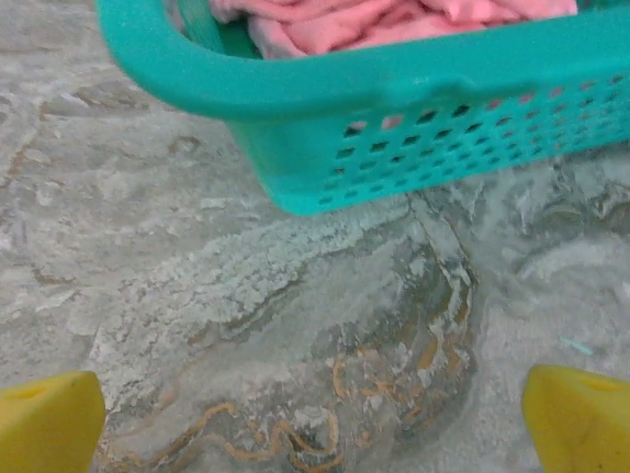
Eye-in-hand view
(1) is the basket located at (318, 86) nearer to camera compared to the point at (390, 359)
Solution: yes
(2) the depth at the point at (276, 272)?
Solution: Roughly 17.2 cm.
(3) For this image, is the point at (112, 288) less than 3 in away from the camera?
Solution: no
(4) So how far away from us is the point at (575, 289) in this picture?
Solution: Estimated at 17.5 cm.
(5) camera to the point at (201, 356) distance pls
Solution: Estimated at 15.5 cm.
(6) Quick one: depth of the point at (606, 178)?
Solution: Roughly 20.3 cm from the viewpoint.
